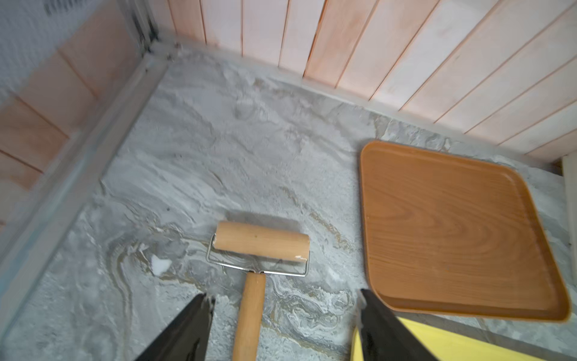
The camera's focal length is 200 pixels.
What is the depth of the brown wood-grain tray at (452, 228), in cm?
30.1
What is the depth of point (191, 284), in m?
0.222
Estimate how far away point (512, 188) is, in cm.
34.9
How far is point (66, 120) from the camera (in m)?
0.268
